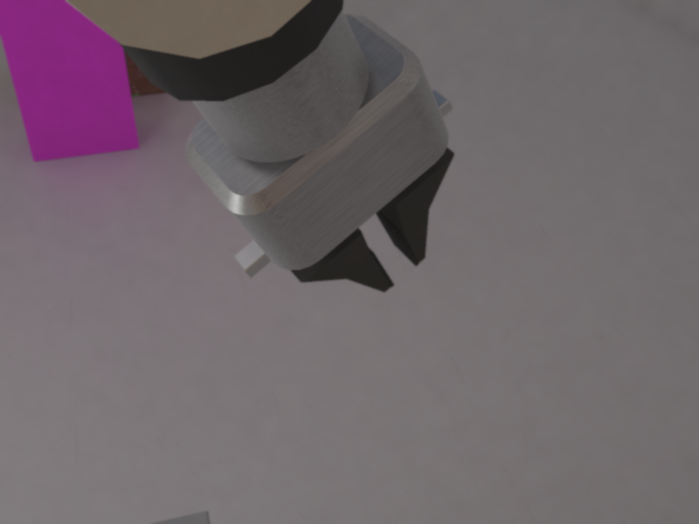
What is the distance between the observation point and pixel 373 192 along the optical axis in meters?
0.304

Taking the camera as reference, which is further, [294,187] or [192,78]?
[294,187]

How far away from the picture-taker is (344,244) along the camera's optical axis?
32.3cm

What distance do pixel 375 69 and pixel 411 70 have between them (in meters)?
0.013

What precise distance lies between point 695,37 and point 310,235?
279.1cm

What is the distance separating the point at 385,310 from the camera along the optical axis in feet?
5.688

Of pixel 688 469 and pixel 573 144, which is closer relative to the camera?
pixel 688 469

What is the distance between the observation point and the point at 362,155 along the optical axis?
0.946ft

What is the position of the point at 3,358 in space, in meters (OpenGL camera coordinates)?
(-0.661, -0.184, -1.612)

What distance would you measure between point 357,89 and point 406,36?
8.403 ft

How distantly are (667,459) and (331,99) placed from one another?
1.371 meters

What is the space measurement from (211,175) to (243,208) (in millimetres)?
20

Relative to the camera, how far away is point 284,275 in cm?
181.3

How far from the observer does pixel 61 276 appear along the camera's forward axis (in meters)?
1.798

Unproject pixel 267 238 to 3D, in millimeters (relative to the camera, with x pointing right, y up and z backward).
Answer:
(-28, 8, -294)

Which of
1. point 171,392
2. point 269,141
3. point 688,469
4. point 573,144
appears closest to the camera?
point 269,141

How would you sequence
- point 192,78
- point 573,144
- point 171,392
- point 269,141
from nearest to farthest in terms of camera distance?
point 192,78 < point 269,141 < point 171,392 < point 573,144

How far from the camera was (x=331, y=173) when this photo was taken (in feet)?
0.936

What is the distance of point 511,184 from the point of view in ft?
6.868

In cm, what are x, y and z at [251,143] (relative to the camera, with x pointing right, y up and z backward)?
(-3.2, 3.8, -27.2)

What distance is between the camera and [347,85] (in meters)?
0.268

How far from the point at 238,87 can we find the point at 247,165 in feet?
0.163

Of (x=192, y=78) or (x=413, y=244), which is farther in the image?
(x=413, y=244)
